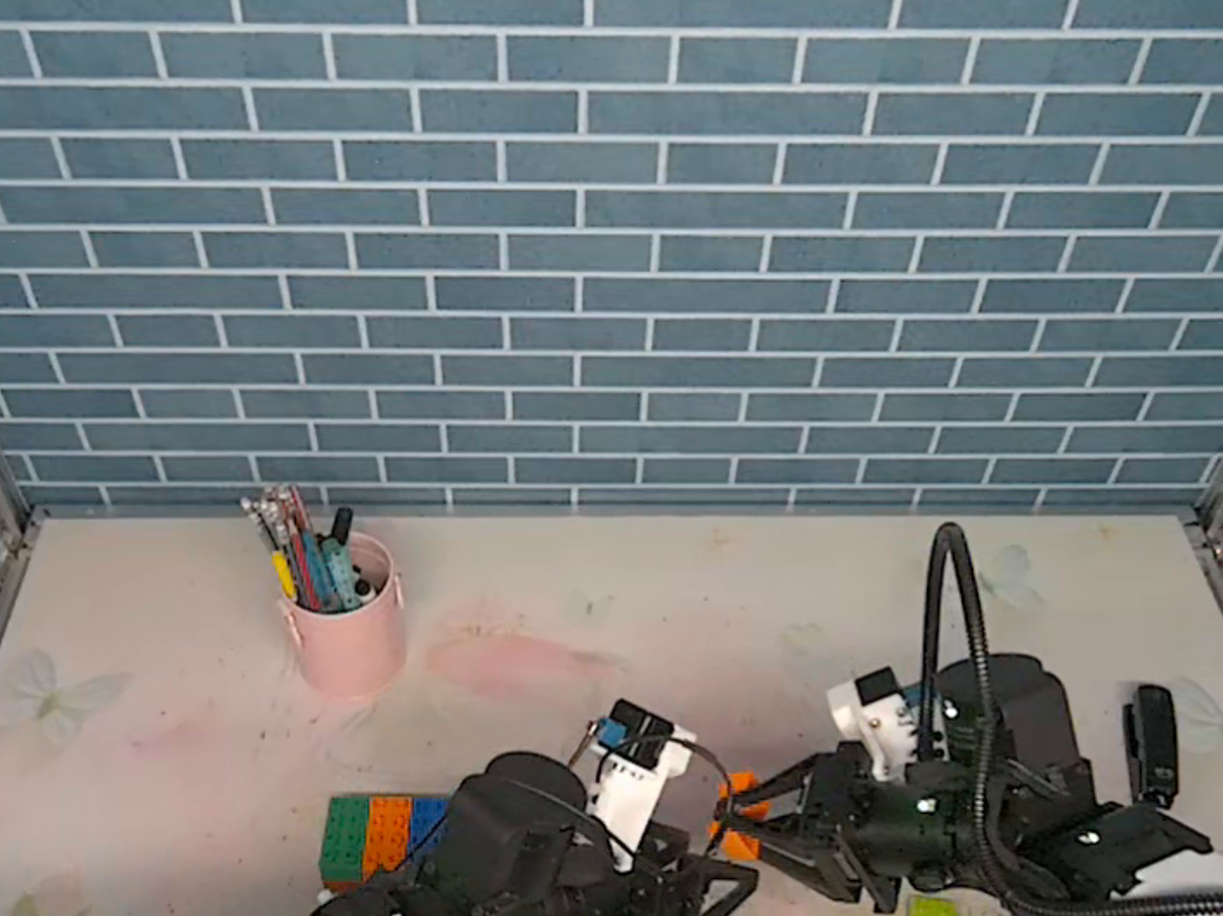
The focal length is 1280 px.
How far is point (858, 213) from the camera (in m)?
1.023
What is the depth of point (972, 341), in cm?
112.4
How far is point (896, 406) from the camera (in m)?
1.173
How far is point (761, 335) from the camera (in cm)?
111.3
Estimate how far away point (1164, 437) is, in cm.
121.2
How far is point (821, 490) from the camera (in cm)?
126.5
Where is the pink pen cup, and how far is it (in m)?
(343, 653), 1.055 m
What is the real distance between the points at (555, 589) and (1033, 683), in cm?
57.8
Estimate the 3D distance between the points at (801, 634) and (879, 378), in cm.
24.1
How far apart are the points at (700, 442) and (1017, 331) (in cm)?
29.6
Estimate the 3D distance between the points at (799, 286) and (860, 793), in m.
0.505
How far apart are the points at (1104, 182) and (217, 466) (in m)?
0.820
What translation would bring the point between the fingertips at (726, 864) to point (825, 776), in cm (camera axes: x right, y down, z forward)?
5.3, -6.2, -4.9
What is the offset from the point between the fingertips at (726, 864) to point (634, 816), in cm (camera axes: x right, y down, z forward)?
-6.3, -4.2, -7.6
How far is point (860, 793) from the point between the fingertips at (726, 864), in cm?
11.1
